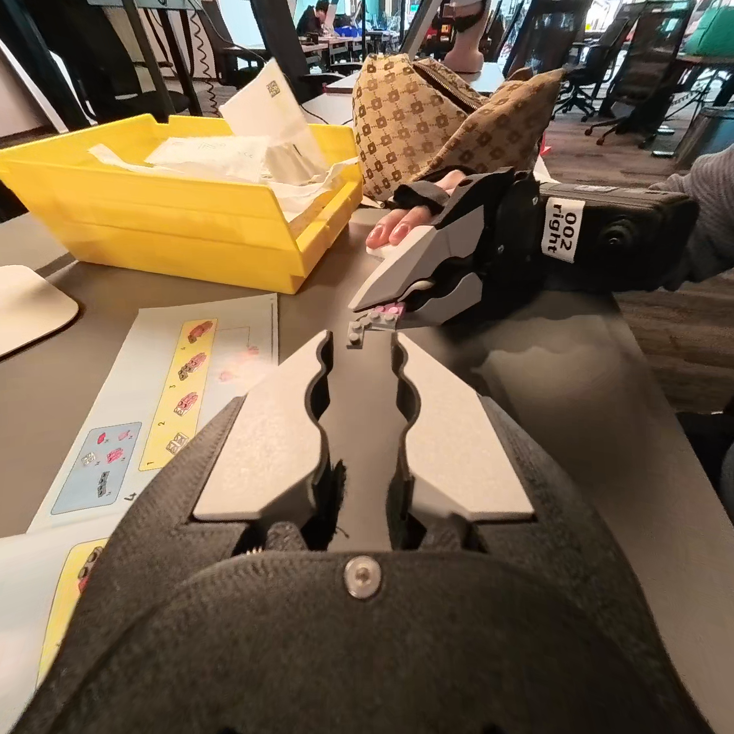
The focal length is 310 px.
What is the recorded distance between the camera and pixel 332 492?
0.176 m

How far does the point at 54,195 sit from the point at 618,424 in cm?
49.6

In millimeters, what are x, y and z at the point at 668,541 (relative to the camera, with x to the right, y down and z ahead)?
(157, 91, 161)

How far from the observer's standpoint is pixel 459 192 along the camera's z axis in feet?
0.572

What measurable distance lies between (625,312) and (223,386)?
1757 millimetres

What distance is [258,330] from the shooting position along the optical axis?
269 millimetres

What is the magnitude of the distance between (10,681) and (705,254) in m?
0.503

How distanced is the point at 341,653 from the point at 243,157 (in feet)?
1.237

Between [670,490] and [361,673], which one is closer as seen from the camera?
[361,673]

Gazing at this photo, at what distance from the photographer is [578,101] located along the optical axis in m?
4.069

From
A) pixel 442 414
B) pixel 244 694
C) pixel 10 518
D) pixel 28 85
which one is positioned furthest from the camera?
pixel 28 85

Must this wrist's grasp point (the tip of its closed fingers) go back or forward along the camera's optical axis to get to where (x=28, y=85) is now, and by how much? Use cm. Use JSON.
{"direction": "forward", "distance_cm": 311.4}

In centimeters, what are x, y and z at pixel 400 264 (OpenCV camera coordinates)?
(1.8, -5.6, 16.9)

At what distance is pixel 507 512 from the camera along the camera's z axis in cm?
6.4

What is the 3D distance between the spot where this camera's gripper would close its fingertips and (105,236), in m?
0.321

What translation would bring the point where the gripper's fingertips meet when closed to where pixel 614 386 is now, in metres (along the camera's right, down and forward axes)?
(0.185, 0.030, 0.078)

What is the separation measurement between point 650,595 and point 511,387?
127 mm

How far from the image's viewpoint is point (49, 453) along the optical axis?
19.0 cm

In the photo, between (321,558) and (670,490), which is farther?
(670,490)

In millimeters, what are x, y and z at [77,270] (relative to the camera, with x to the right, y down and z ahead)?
(-314, -104, 334)

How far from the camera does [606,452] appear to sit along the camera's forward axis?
0.194m

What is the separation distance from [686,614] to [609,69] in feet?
20.190

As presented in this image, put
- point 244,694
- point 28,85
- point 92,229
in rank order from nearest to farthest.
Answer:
point 244,694 → point 92,229 → point 28,85

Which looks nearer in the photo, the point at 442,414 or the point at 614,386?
the point at 442,414

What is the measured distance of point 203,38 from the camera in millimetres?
3295

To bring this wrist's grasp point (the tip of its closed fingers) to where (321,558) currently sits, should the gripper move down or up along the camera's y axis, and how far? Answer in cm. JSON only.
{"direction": "down", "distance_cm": 4.8}

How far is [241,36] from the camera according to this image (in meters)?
4.296
